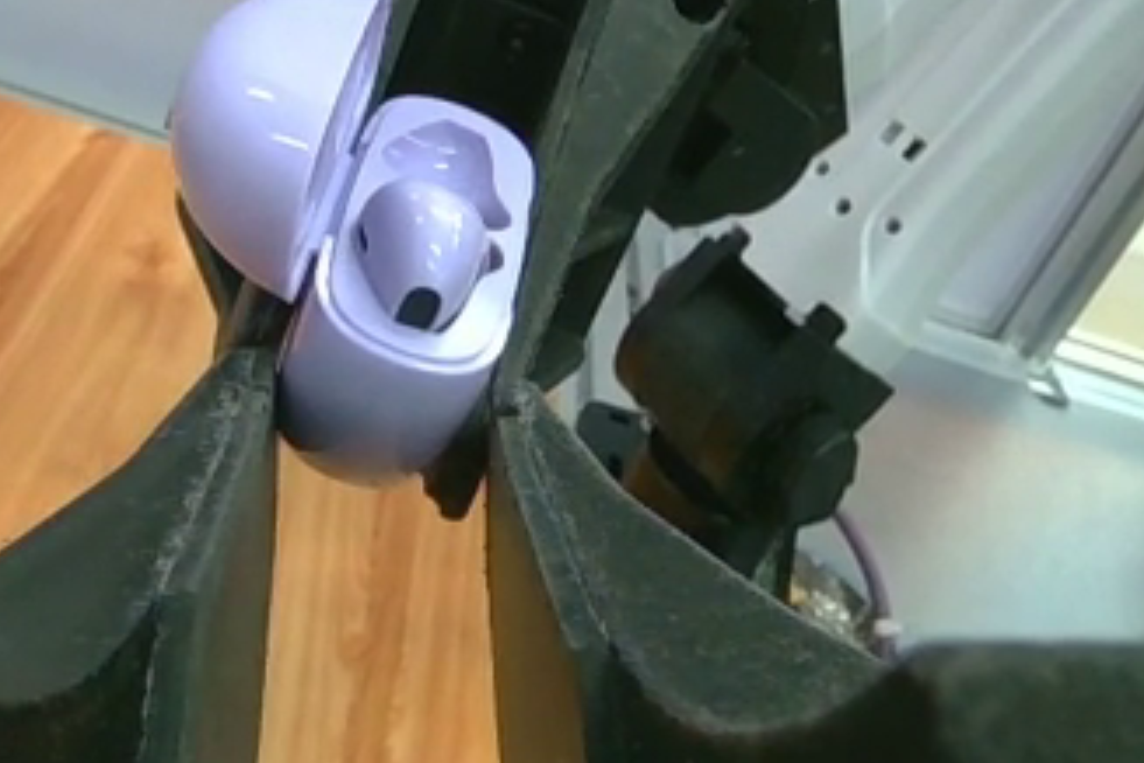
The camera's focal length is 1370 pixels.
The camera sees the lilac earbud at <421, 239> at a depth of 130mm.
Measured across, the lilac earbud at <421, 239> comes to 13mm.
